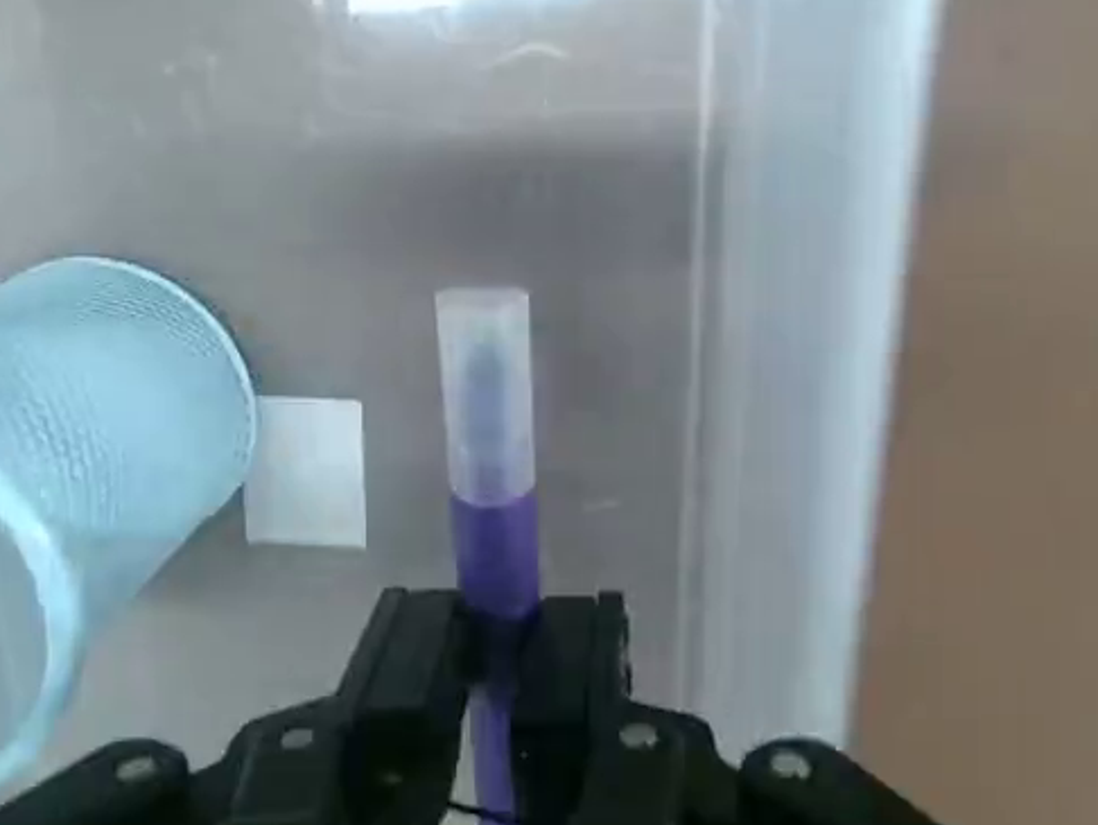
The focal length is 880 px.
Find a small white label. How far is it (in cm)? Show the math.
Location: (308, 471)
Edge pixels: (251, 471), (362, 471)
Span in the image = 362 - 251 = 111 px
Real span ≈ 3.1 cm
Depth = focal length * real span / span in the image = 880 * 3.1 / 111 = 24.6 cm
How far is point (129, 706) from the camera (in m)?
0.274
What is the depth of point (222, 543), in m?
0.255
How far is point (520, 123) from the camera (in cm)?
21.6
